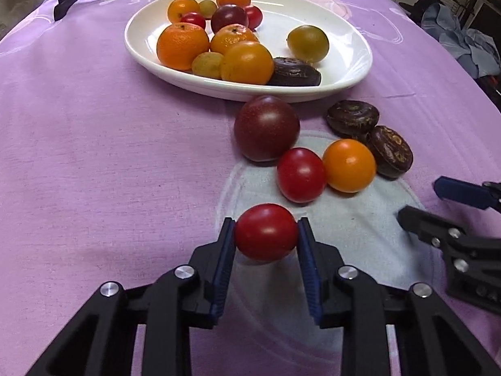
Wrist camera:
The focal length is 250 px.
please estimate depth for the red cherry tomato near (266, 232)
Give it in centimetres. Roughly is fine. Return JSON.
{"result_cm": 11}
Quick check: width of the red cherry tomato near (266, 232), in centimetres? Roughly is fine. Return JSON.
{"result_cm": 3}
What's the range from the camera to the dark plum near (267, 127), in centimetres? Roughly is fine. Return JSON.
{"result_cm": 14}
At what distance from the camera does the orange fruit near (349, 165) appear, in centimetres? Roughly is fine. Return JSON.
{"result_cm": 14}
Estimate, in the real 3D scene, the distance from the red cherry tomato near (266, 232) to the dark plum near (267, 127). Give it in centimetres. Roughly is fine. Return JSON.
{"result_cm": 6}
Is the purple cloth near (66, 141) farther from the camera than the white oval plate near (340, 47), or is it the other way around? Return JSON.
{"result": "white oval plate"}
